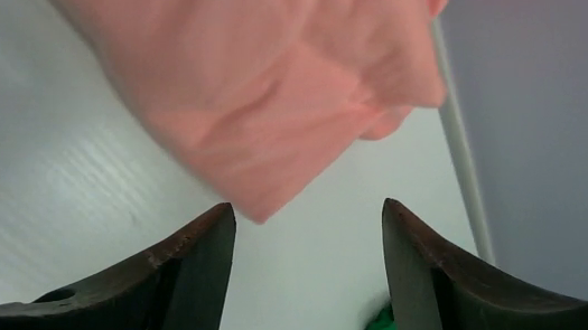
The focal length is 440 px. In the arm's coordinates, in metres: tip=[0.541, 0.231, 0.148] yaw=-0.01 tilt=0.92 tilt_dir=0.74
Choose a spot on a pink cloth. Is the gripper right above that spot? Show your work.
Pink cloth: at (255, 13)
Going straight down, the gripper lands at: (176, 150)
Offset right in the image ~ 0.030 m
Offset up in the image ~ 0.064 m
Image right, in the arm's axes = (cos(yaw), sin(yaw)) = (cos(-0.01), sin(-0.01)) = (1.000, -0.010)
Image up, in the arm's axes = (-sin(yaw), cos(yaw)) = (0.010, 1.000)
Move = offset right * image right + offset up * image up = 0.030 * (1.000, -0.010) + 0.064 * (0.010, 1.000) = (0.031, 0.064) m
New position = tip + move = (0.541, 0.231) + (0.031, 0.064) = (0.572, 0.295) m
Length of the move = sqrt(0.031**2 + 0.064**2) = 0.071 m
Lined up (within 0.02 m)? 0.071 >= 0.02, so no
